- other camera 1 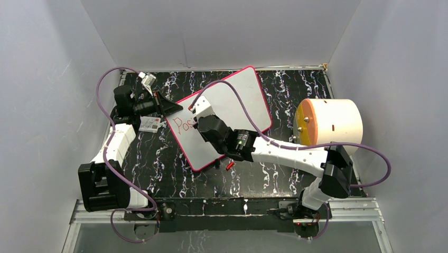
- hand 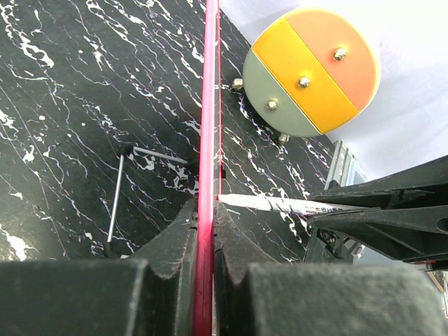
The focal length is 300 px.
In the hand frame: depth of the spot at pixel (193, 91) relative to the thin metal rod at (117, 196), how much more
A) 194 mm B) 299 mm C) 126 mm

A)

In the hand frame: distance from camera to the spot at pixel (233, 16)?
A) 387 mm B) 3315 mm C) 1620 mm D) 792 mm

D)

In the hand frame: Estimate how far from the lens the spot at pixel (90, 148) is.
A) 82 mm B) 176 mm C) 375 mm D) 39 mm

C)

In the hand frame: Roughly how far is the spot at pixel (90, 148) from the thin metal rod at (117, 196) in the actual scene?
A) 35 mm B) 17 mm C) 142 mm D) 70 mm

D)

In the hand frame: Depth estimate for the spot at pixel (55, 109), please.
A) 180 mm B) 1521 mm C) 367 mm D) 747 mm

C)

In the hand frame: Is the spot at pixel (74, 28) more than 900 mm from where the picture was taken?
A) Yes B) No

B)

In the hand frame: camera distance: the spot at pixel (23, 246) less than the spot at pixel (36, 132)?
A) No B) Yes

B)

